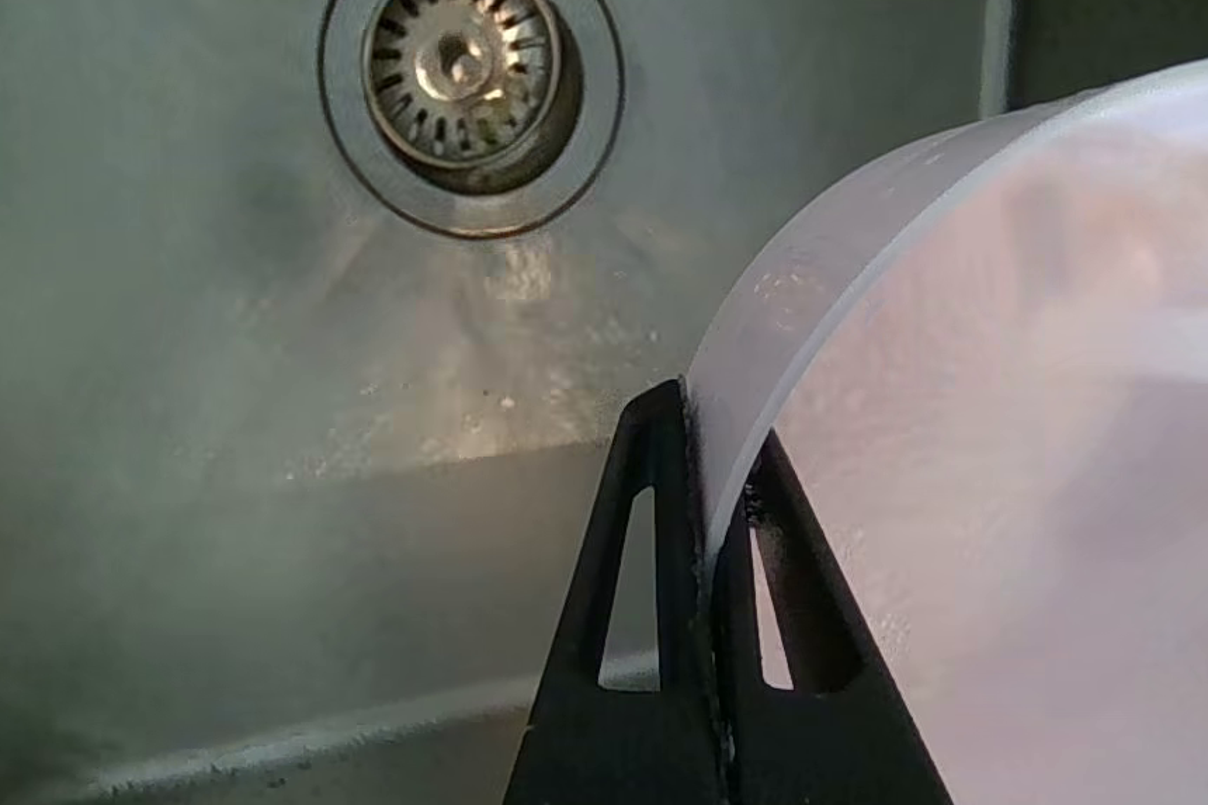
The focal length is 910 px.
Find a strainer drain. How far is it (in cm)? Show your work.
Pixel: (461, 42)
Edge pixels: (380, 15), (541, 117)
Size in pixels = sqrt((541 - 380)^2 + (117 - 15)^2) = 191 px
Actual size: about 6.9 cm
Depth = focal length * actual size / size in pixels = 910 * 6.9 / 191 = 32.9 cm
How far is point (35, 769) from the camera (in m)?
0.36
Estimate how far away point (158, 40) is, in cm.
31.1
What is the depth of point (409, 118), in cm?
34.6
